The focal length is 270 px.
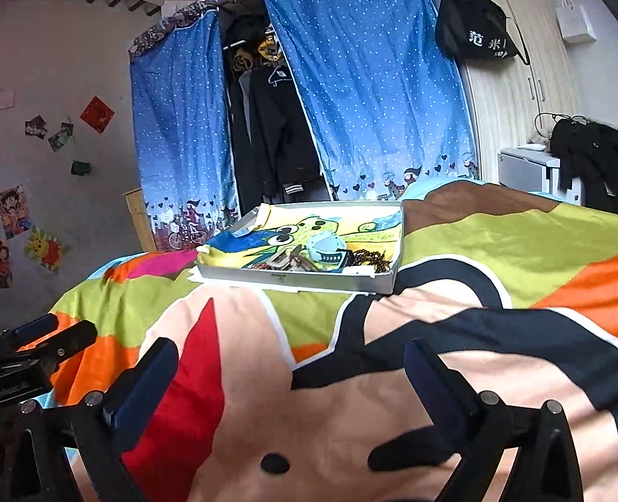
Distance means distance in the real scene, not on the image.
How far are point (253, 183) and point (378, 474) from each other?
117.7 cm

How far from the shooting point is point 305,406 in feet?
0.93

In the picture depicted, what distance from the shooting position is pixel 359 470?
197mm

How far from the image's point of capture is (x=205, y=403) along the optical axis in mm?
313

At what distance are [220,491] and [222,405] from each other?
14.5cm

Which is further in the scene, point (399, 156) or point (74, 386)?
point (399, 156)

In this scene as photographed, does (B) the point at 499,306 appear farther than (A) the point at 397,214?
No

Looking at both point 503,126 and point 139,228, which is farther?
point 139,228

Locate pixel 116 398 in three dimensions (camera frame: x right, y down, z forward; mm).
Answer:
(-59, 45, 58)

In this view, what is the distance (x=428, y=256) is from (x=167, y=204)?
1369mm

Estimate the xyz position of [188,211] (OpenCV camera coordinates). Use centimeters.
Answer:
(-62.3, -21.2, 130.8)

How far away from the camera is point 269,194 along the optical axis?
4.020 feet

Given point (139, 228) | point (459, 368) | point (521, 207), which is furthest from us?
point (139, 228)

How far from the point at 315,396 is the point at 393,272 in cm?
18.7

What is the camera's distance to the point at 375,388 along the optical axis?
277 millimetres

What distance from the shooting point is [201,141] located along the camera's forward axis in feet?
3.72

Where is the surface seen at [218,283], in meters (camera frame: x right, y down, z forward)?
(-0.160, 0.058, 0.462)

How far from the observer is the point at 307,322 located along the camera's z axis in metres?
0.36

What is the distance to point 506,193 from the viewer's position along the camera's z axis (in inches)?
19.34

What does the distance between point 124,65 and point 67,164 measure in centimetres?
148.6

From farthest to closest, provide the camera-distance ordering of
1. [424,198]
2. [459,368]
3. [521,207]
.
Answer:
[424,198], [521,207], [459,368]

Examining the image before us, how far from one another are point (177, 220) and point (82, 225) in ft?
4.19

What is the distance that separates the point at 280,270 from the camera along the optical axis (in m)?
0.39
